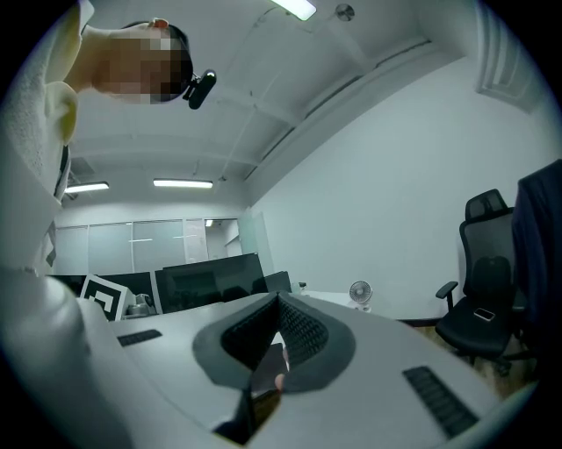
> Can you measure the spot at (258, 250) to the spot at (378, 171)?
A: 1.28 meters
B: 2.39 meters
B
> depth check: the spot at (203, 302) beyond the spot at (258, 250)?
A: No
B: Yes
A
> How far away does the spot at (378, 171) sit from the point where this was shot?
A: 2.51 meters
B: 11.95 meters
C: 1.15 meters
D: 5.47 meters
C
